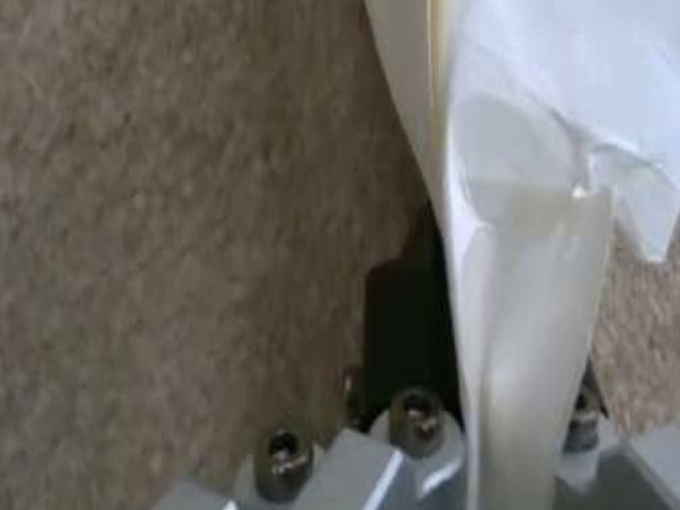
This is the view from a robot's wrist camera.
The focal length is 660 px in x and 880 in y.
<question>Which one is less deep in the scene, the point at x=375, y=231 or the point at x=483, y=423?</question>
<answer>The point at x=483, y=423 is in front.</answer>
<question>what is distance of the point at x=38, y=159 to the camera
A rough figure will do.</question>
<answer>The point at x=38, y=159 sits about 11 centimetres away.</answer>
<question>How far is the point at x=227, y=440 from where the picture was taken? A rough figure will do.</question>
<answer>I'd say 12 centimetres.</answer>
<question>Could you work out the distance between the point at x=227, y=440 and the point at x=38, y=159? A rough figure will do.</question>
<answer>Somewhere around 5 centimetres.</answer>
